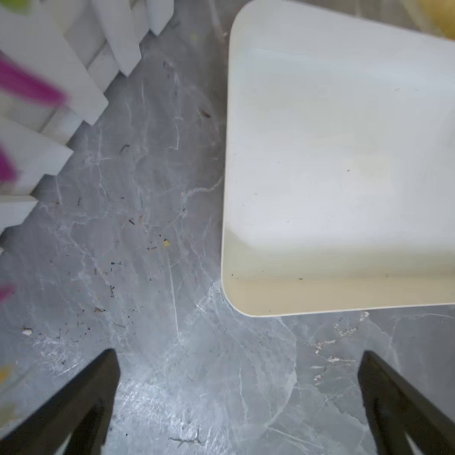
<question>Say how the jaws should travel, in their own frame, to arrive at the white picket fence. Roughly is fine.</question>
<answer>Left: 72 mm, up: 105 mm, forward: 75 mm.</answer>
